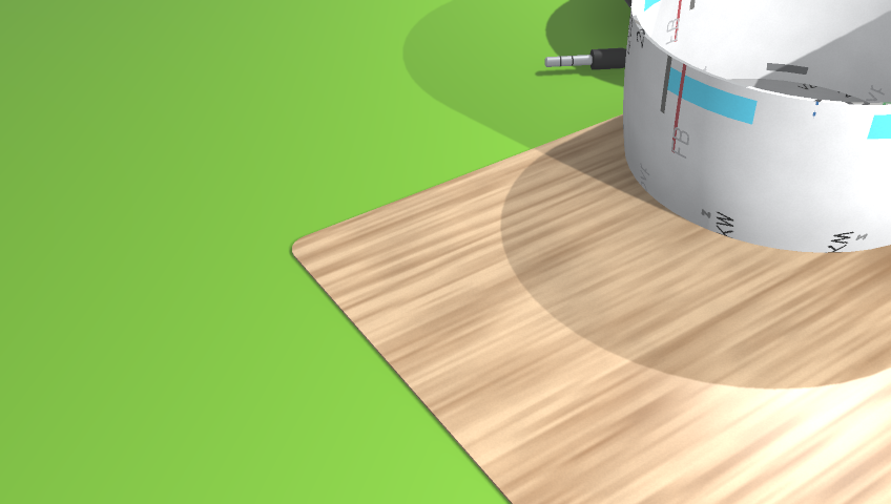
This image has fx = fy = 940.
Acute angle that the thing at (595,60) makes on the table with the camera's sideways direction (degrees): 5
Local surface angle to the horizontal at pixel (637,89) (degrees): 88
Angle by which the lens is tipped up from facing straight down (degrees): 52
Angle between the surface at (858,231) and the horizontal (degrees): 83
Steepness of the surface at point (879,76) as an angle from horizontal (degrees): 84
